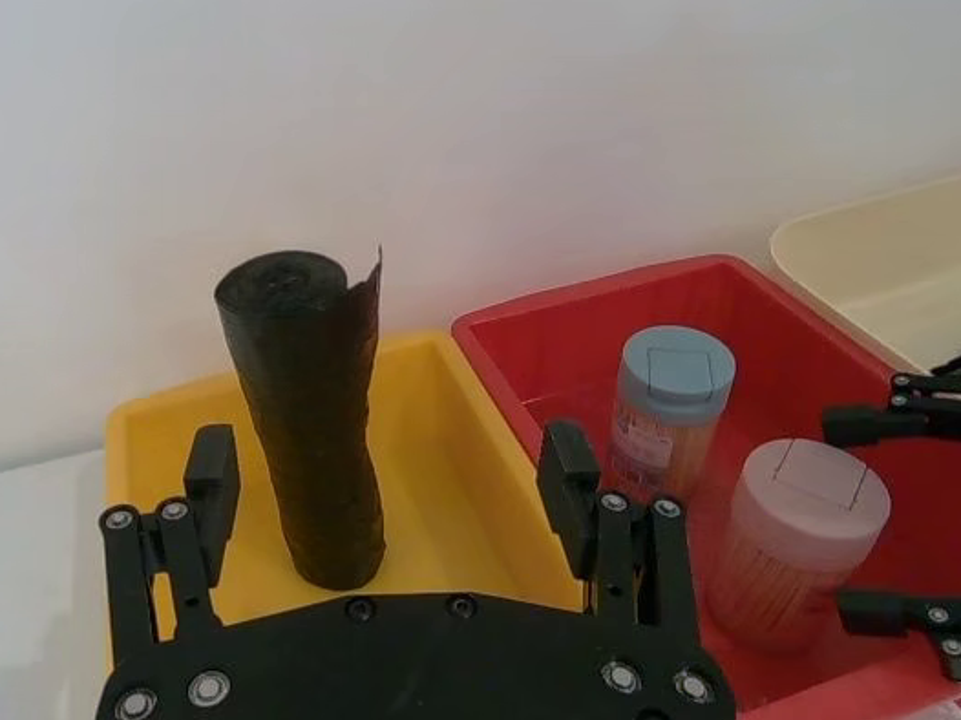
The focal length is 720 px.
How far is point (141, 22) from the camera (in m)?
0.32
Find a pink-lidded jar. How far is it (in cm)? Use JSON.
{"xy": [812, 507], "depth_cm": 27.6}
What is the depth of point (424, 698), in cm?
10.0
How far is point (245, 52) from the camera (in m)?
0.34
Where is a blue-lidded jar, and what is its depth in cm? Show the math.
Position in the image: (678, 370)
Opposite edges: (615, 402), (715, 424)
Apparent size = sqrt((715 - 615)^2 + (424 - 402)^2) = 102 px
Physical size: about 4.8 cm
Depth = focal length * physical size / apparent size = 720 * 4.8 / 102 = 33.9 cm
